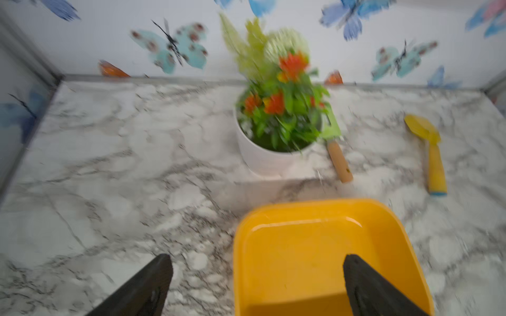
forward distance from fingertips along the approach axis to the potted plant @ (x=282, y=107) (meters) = 0.16
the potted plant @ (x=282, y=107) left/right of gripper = right
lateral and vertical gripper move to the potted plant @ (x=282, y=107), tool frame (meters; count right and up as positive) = (0.03, 0.05)
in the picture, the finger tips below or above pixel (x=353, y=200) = below
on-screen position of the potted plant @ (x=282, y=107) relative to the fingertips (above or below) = above
